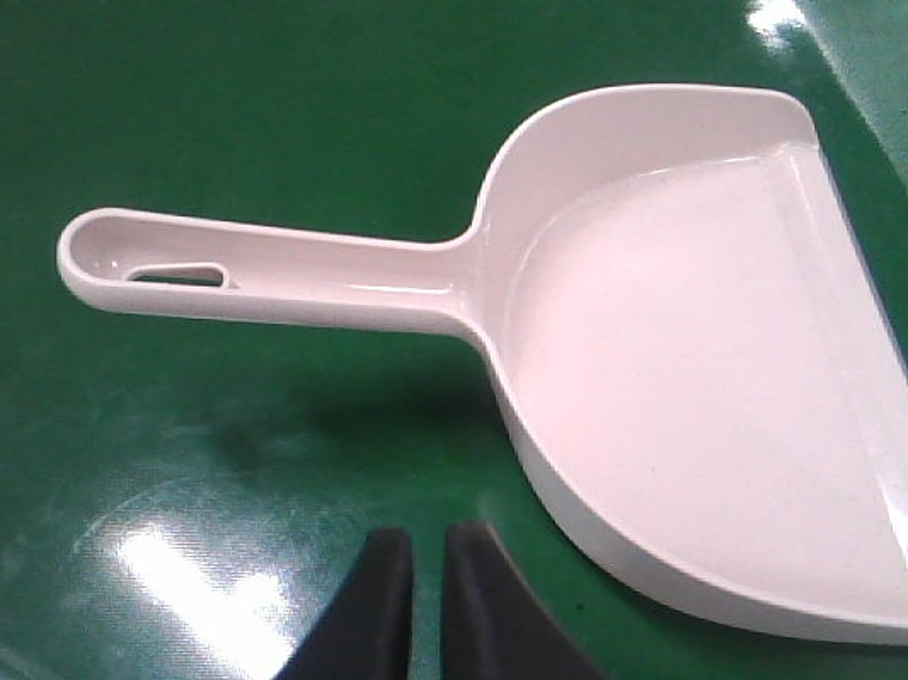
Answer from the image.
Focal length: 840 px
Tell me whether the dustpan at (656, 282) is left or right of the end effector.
right
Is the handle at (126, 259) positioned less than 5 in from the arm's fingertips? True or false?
False.
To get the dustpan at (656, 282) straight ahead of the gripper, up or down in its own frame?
down
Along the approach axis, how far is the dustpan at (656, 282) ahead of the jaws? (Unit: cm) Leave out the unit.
22.7
